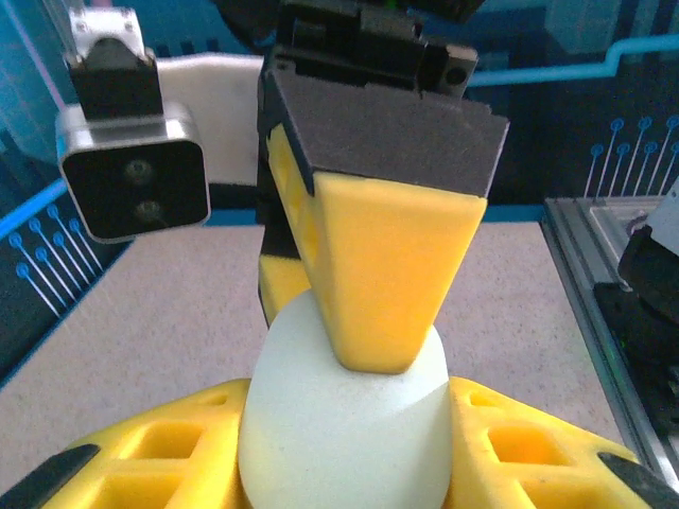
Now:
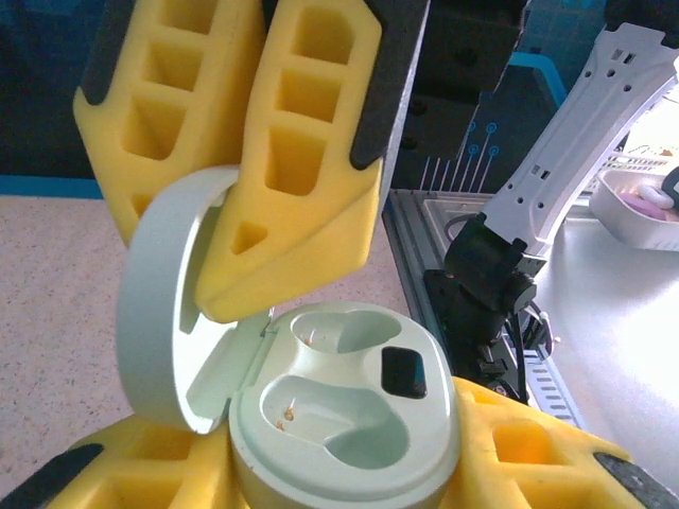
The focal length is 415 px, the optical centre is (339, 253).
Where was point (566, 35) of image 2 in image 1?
out of view
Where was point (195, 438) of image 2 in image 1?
moved
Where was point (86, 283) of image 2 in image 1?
hidden
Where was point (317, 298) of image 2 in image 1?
[477, 312]
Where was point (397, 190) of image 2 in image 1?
[556, 199]
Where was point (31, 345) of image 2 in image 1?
[238, 346]
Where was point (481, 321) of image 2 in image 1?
[671, 339]
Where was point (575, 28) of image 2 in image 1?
out of view
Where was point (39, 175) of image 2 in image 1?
[233, 209]
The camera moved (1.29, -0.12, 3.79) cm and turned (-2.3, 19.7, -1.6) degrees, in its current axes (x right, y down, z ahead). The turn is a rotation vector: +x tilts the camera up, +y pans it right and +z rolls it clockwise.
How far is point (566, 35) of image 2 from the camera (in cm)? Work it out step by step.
Same point in image 1: out of view, so can't triangulate
Depth: about 58.5 cm
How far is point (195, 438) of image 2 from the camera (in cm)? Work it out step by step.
Same point in image 1: it moved, so can't triangulate
Depth: about 6.3 cm
